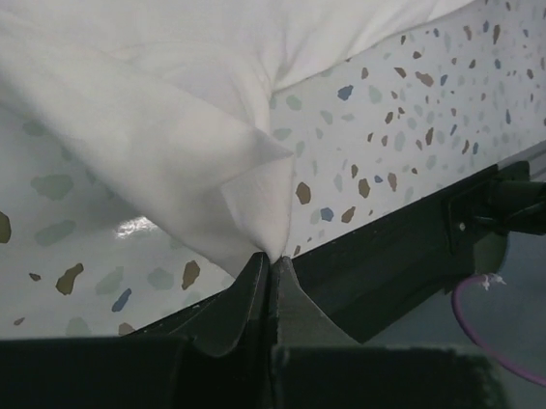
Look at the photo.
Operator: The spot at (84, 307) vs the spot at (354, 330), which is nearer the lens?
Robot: The spot at (84, 307), by the look of it.
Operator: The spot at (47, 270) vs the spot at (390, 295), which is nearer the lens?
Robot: The spot at (47, 270), by the look of it.
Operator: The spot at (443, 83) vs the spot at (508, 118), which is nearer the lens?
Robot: The spot at (443, 83), by the look of it.
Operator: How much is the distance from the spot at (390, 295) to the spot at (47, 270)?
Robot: My estimate is 30.3 cm.
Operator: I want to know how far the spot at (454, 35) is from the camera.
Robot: Maybe 40.1 cm.
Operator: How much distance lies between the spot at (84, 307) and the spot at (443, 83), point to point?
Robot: ~39.5 cm
